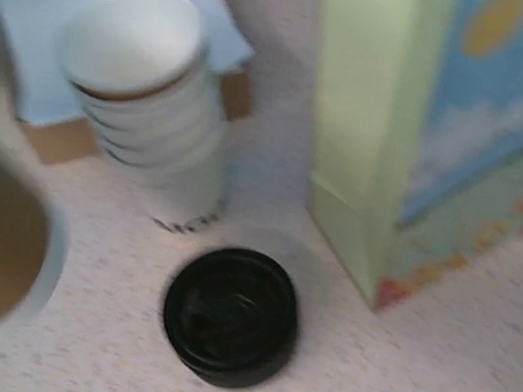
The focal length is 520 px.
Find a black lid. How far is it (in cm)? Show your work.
Pixel: (229, 305)
Edges: (230, 248), (230, 387)
Apparent size = 387 - 248 = 139 px
Real size ≈ 9.5 cm
Distance from the camera = focal length * real size / apparent size = 520 * 9.5 / 139 = 35.5 cm
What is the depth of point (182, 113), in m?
0.31
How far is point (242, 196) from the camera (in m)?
0.46
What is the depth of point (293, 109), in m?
0.51
